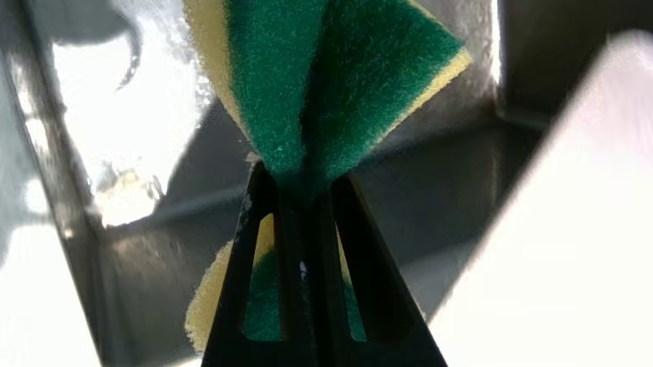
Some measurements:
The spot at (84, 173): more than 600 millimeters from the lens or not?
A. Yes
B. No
B
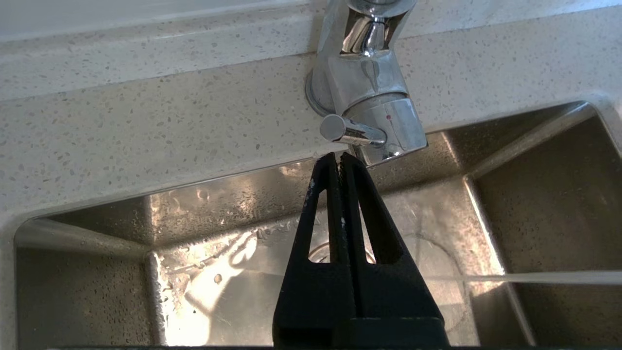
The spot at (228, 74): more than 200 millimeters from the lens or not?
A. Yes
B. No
A
